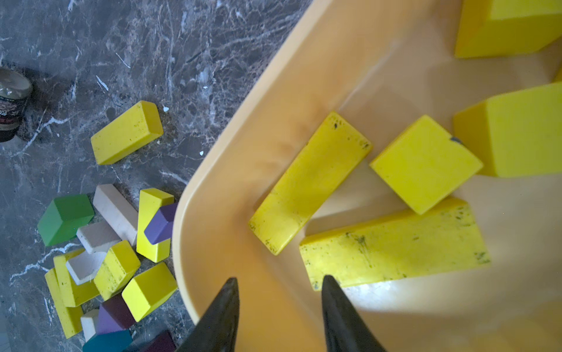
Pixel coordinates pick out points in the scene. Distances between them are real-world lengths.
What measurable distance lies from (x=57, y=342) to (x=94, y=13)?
460 millimetres

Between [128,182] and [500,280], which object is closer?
[500,280]

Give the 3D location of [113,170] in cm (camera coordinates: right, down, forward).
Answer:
(-19.0, -0.4, 22.5)

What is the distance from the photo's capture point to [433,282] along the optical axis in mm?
113

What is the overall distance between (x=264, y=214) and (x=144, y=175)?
151 mm

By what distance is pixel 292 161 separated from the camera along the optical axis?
137 millimetres

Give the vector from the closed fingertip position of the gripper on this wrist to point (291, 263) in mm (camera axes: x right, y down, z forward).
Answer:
(8, 10, 49)

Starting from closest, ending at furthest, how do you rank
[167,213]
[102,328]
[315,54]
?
[315,54], [167,213], [102,328]

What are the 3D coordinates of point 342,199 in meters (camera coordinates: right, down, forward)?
(0.041, 0.015, 0.129)

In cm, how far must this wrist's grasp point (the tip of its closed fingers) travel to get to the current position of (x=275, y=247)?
3.8

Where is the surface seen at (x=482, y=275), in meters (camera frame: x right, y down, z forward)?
(0.108, 0.050, 0.104)

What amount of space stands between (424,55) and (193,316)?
17.6cm

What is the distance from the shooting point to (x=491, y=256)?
10.3cm

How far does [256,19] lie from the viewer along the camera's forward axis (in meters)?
0.145

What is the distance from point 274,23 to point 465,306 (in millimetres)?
201

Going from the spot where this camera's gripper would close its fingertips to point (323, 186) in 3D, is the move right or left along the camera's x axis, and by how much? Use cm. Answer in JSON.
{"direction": "right", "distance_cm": 2.6}

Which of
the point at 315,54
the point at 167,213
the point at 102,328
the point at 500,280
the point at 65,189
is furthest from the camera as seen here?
the point at 65,189

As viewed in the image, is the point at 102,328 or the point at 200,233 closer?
the point at 200,233

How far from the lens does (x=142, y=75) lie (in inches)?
7.68

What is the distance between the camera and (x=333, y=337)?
8.0cm

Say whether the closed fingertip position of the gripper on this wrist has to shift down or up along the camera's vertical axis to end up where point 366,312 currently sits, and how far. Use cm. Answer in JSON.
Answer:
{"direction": "down", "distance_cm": 3.3}

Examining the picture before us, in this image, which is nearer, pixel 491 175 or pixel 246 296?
pixel 491 175

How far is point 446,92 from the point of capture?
105 millimetres

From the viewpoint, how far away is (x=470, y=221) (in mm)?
92

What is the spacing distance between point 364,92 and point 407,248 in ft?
0.279

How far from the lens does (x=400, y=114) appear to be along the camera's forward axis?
11.3cm

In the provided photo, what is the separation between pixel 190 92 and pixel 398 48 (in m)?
0.159
